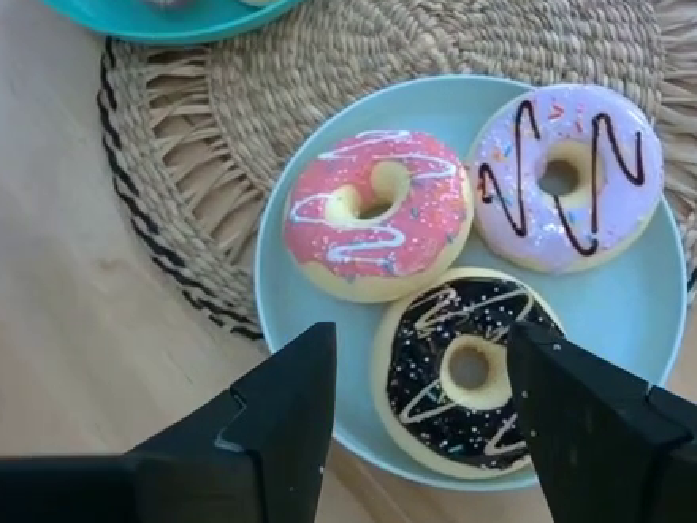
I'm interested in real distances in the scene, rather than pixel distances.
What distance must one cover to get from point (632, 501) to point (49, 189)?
0.30 metres

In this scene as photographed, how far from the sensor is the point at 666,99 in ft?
0.85

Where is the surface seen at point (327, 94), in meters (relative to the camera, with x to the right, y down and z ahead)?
(-0.011, -0.090, 0.278)

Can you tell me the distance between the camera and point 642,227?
7.90 inches

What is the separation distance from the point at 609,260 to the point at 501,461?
0.330ft

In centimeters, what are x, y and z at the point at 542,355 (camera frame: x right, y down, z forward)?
(3.5, 1.7, 9.1)

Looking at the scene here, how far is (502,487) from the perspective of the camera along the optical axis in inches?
7.48

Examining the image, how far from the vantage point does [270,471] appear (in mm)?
62

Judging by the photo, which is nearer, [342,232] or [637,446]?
[637,446]

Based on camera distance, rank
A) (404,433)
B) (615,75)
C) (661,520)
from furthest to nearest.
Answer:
(615,75), (404,433), (661,520)

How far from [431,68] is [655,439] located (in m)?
0.25

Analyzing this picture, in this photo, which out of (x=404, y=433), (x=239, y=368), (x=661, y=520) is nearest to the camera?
(x=661, y=520)

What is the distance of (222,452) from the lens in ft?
0.19

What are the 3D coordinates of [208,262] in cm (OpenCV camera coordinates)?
(-6.8, 0.0, 25.5)

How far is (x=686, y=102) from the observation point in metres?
0.26

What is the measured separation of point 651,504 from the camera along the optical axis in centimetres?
6.1

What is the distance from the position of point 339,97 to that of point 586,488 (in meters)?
0.24

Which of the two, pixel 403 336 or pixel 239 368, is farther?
pixel 239 368

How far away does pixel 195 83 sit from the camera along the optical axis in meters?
0.29

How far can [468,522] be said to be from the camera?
0.21 meters

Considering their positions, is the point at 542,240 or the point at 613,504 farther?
the point at 542,240

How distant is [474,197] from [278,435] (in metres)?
0.17

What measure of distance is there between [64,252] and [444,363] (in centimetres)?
19.8
